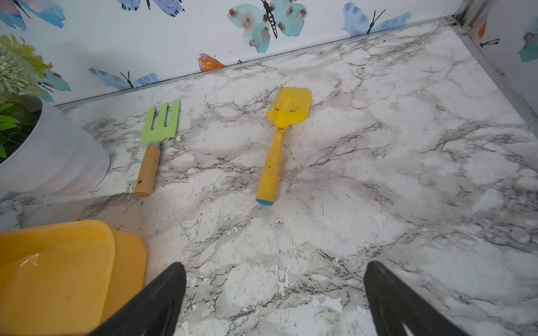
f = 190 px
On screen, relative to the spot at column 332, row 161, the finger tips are lower.
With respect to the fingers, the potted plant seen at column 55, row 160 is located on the left.
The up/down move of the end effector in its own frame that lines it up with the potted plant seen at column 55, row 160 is 0.025 metres down.
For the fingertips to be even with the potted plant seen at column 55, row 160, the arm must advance 0.182 metres.
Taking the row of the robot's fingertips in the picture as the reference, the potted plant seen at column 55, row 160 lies above it.
